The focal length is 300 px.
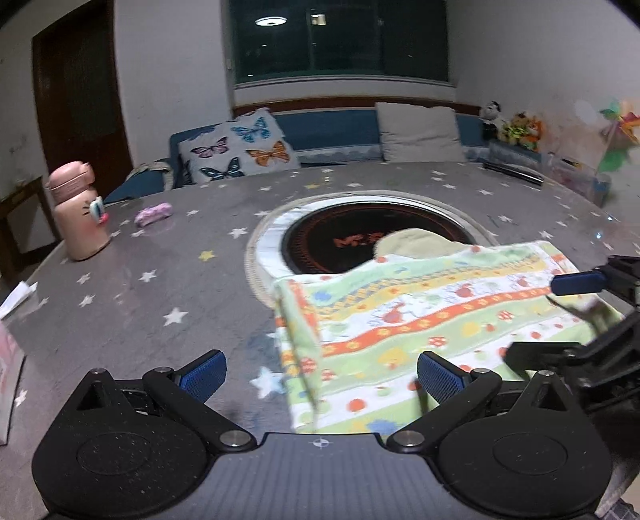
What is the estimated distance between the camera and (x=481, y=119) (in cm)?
183.3

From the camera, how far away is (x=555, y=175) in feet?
4.055

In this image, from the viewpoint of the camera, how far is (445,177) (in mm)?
546

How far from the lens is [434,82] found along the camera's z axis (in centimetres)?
223.4

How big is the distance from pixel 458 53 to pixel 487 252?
2966 millimetres

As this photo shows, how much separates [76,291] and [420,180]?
0.599 meters

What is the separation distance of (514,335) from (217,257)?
0.306 meters

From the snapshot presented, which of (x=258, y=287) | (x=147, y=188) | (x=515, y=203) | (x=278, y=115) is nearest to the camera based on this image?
(x=258, y=287)

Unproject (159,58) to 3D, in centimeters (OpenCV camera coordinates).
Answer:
(-108.7, -148.7, 133.3)

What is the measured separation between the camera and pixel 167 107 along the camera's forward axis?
61.56 inches

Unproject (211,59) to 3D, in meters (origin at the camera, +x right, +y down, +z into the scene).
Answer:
(-0.730, -1.460, 1.448)

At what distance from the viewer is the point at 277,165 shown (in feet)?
5.069

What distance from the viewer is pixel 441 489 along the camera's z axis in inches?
1.59

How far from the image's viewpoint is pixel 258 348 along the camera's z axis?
217 millimetres

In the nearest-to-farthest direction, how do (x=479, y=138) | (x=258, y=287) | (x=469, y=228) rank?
(x=258, y=287) → (x=469, y=228) → (x=479, y=138)

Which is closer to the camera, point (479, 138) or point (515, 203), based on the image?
point (515, 203)

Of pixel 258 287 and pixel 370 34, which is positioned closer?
pixel 258 287

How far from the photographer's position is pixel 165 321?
9.65 inches

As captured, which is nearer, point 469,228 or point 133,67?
point 469,228

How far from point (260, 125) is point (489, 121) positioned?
5.693 ft

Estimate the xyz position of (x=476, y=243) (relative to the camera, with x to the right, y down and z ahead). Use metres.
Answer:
(0.192, -0.048, 0.336)

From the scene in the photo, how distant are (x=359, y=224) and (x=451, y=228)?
12.6cm

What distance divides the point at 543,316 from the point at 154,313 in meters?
0.350
